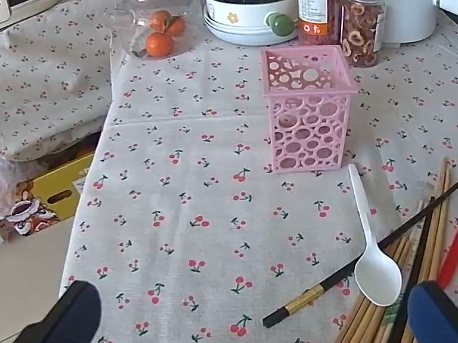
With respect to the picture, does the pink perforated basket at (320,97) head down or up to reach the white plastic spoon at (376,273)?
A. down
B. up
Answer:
A. down
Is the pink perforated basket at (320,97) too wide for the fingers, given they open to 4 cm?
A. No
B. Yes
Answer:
B. Yes
